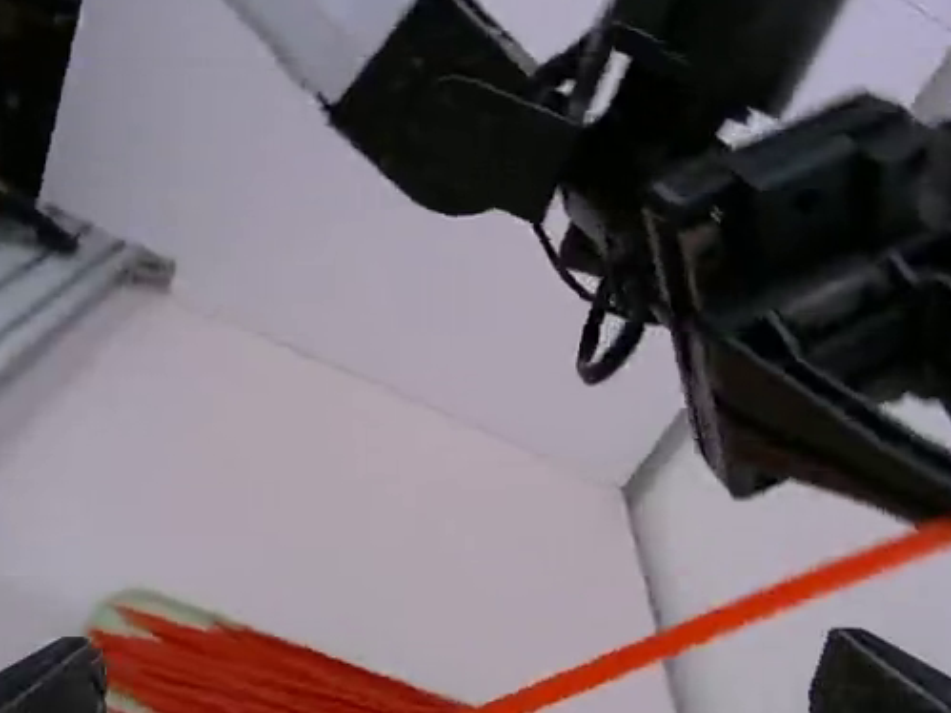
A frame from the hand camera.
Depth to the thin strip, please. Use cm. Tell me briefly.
14.9 centimeters or so.
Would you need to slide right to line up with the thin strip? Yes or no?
Yes.
